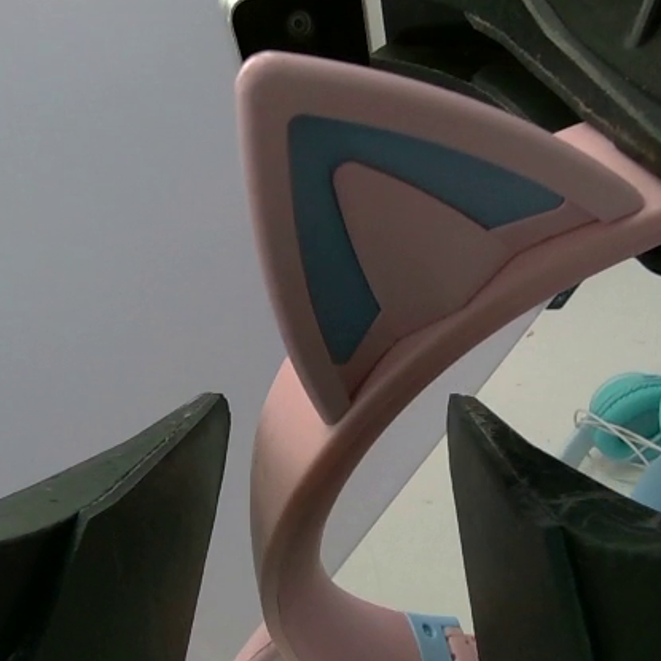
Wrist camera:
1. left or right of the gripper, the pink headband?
Right
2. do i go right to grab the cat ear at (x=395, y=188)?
Yes
